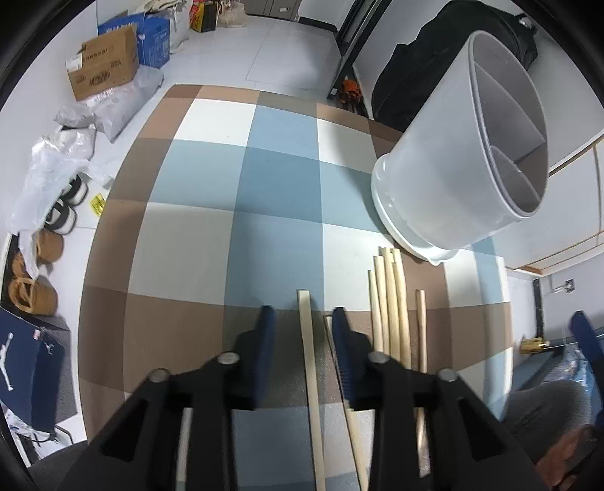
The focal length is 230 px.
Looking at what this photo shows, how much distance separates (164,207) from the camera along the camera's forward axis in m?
0.14

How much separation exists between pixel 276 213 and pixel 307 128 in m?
0.10

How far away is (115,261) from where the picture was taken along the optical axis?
0.12 m

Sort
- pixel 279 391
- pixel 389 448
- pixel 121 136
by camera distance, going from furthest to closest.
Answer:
pixel 121 136 > pixel 279 391 > pixel 389 448

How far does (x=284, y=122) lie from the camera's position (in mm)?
191

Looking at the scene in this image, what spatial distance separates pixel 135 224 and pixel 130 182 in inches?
1.46

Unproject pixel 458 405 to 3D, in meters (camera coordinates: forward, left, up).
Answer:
(0.050, -0.049, -0.046)

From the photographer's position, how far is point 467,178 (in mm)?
98

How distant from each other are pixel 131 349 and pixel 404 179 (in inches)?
8.18

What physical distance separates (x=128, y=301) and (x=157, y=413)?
0.09m

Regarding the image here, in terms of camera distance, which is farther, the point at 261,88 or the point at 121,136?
the point at 261,88

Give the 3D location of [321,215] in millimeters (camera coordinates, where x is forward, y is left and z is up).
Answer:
(171, -15, 31)

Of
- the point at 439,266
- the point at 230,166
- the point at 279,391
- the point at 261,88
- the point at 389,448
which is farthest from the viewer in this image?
the point at 261,88

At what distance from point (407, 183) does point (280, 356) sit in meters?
0.14

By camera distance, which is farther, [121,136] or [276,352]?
[121,136]

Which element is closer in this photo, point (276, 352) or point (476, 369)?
point (276, 352)

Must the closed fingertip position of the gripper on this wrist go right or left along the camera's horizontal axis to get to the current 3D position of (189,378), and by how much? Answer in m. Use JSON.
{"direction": "left", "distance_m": 0.039}

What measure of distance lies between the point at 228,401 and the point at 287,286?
0.299 feet

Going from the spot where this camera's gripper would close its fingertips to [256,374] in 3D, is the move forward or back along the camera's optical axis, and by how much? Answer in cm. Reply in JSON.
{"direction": "back", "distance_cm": 5.8}

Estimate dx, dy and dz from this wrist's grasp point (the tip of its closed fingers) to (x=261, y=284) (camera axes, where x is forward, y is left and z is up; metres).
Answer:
(0.012, 0.025, 0.018)

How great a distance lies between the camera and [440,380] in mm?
62

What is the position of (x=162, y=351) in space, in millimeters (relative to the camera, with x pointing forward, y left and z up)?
(112, 82, -55)

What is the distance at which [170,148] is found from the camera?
0.15 m

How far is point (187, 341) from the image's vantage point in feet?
0.39

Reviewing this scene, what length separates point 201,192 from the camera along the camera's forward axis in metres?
0.15

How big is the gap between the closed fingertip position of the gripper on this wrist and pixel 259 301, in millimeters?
28

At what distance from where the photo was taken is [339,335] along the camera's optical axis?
100 mm
